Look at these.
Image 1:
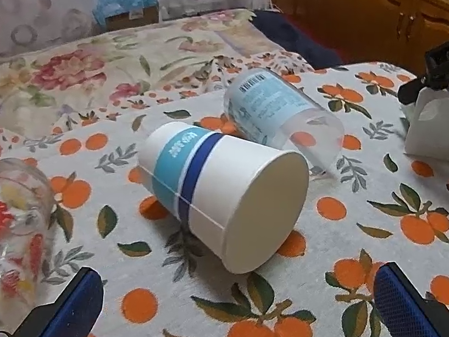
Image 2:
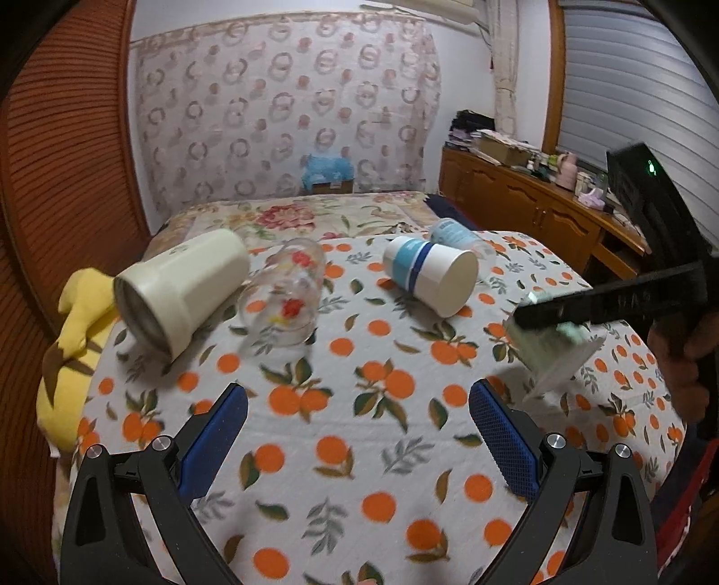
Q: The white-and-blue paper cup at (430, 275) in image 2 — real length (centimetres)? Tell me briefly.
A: Approximately 10.1 cm.
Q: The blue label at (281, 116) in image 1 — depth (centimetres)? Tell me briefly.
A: About 21.3 cm.
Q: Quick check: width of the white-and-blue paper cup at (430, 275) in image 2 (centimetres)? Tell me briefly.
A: 6.0 cm wide.
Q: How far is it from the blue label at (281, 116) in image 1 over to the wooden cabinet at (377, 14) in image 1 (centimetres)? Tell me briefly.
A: Roughly 148.1 cm in a straight line.
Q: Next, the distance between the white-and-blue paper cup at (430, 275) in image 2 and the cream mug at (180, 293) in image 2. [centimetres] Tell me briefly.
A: I get 21.6 cm.
